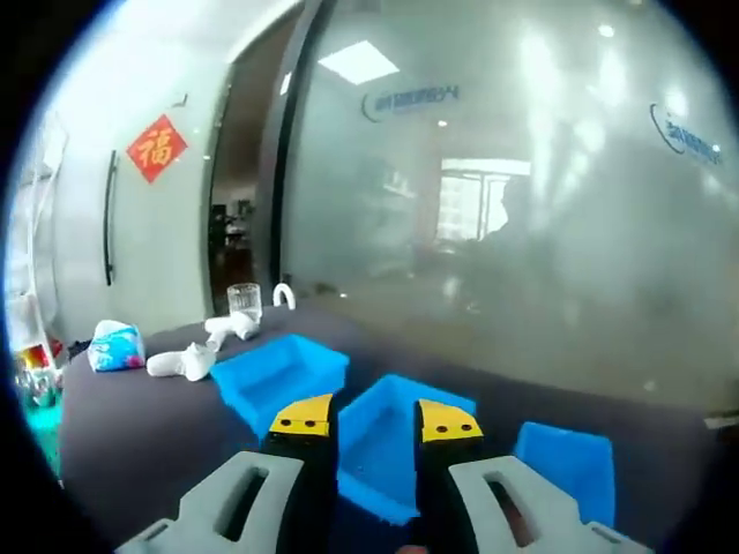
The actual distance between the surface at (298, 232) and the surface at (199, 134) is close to 122.4 cm.
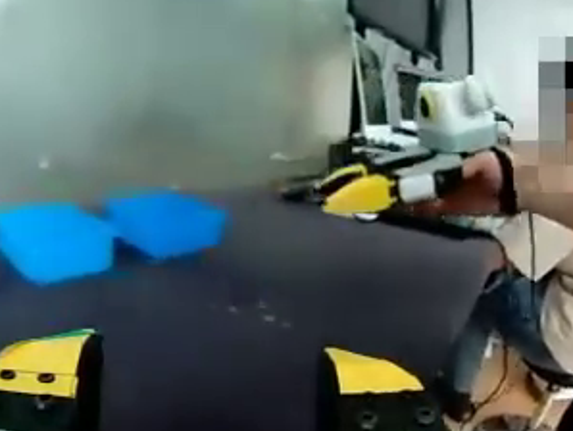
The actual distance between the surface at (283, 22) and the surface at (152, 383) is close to 113.6 cm.
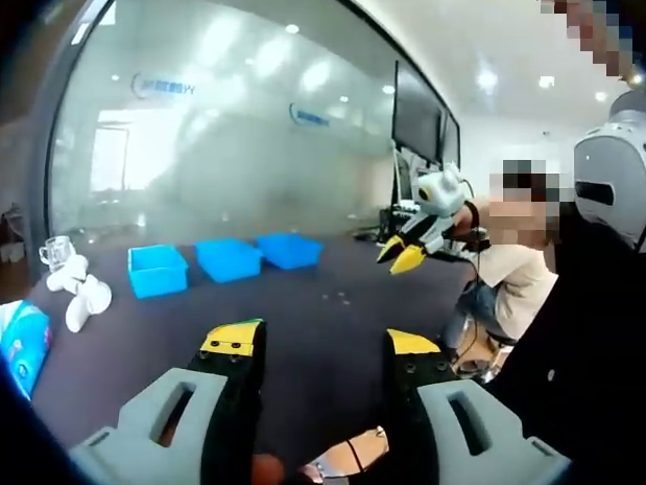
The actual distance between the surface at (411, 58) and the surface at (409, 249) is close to 222.0 cm.
